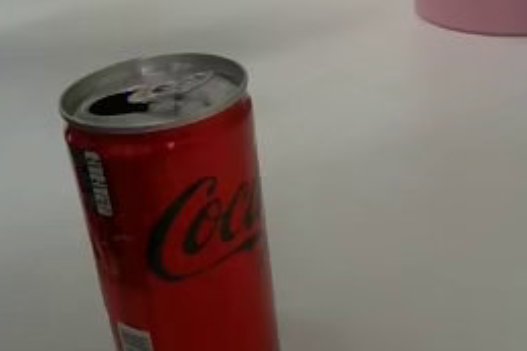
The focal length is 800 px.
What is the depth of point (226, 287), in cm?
22.2
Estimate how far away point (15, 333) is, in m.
0.293
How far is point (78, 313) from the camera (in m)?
0.299
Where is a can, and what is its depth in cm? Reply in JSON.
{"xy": [167, 173], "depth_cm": 20.1}
